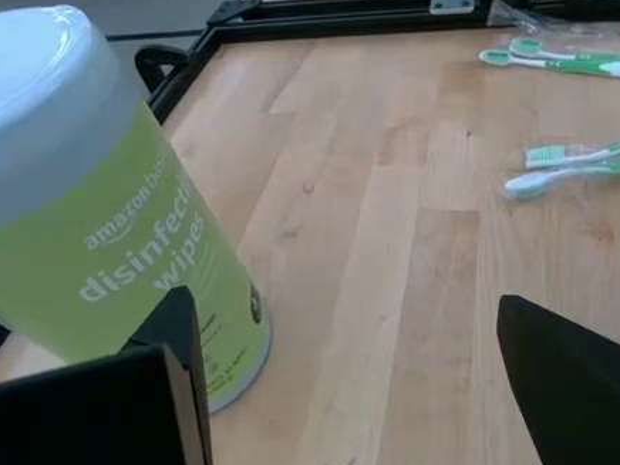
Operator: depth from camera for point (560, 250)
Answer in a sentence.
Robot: The z-distance from the camera to point (560, 250) is 12 in.
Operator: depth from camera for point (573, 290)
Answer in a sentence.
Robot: The z-distance from the camera to point (573, 290) is 11 in.
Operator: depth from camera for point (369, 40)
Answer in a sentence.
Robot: The z-distance from the camera to point (369, 40) is 22 in.
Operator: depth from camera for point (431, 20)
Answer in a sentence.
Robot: The z-distance from the camera to point (431, 20) is 21 in.
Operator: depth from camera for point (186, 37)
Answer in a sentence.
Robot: The z-distance from the camera to point (186, 37) is 104 in.
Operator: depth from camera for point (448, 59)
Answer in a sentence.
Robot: The z-distance from the camera to point (448, 59) is 19 in.
